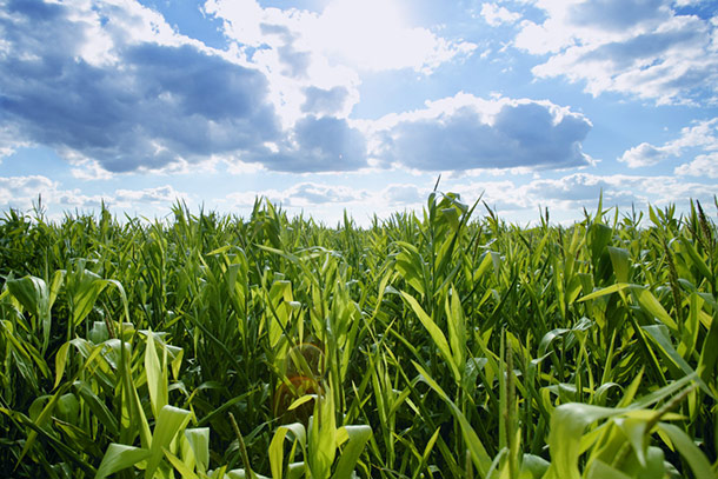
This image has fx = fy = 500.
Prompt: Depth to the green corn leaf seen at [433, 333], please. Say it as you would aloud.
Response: seven feet

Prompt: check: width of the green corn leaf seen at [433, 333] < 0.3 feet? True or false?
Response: true

